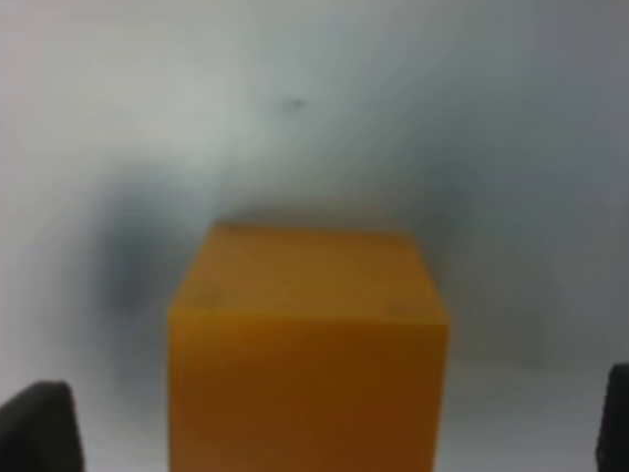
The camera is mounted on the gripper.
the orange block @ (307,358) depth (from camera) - 9.7 cm
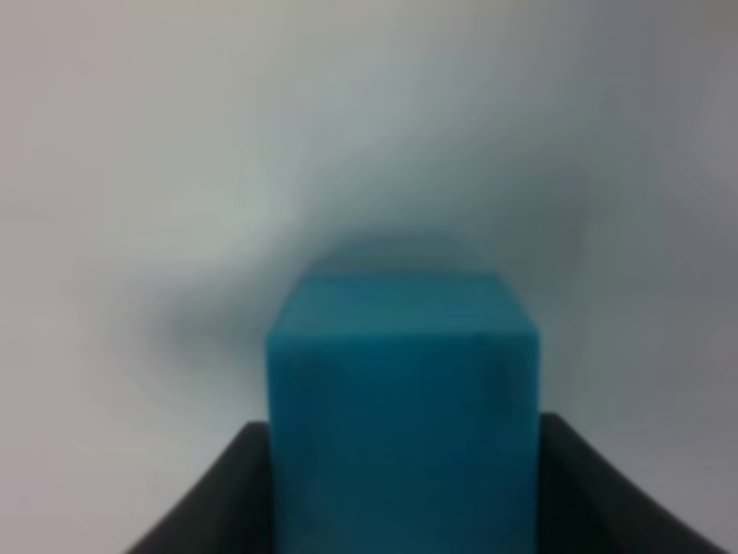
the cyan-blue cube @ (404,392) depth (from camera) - 10.3 cm
